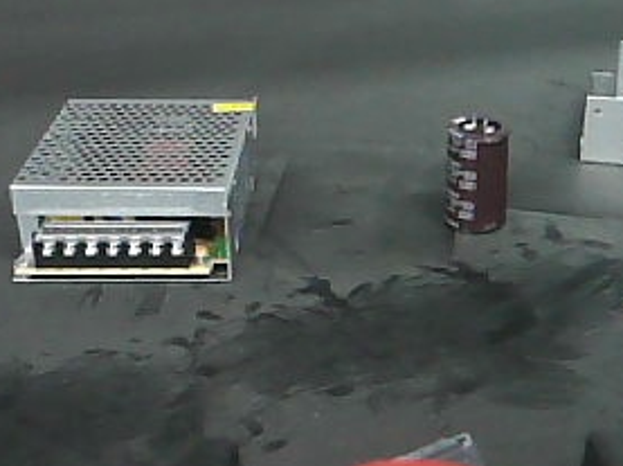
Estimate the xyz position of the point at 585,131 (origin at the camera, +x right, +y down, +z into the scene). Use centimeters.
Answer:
(15.1, -5.6, 60.2)

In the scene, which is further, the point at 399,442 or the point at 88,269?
the point at 88,269

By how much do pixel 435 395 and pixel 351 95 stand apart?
319mm

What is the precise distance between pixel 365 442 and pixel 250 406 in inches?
1.91

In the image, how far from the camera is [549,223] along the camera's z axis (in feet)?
1.795

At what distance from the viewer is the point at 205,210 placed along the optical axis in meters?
0.500

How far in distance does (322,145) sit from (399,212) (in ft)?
0.318

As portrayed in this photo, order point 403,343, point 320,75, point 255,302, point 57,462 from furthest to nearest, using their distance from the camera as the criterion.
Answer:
point 320,75, point 255,302, point 403,343, point 57,462

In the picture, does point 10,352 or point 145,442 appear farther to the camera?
point 10,352

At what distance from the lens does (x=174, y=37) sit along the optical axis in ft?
2.672

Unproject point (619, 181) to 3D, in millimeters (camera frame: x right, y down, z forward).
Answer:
(166, -28, 586)

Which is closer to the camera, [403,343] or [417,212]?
[403,343]

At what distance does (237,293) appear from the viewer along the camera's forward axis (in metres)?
0.498

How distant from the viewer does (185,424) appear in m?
0.418

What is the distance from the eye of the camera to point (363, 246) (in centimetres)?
53.3

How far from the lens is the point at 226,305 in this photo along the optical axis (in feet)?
1.609

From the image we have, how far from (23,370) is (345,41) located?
42.1cm

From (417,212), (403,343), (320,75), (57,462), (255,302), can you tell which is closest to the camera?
(57,462)

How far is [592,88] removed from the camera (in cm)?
64.4

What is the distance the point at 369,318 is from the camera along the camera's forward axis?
476 millimetres

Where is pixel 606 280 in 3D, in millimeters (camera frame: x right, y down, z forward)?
(134, 22, 496)

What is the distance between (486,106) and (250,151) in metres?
0.184

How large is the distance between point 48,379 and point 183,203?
10.0cm
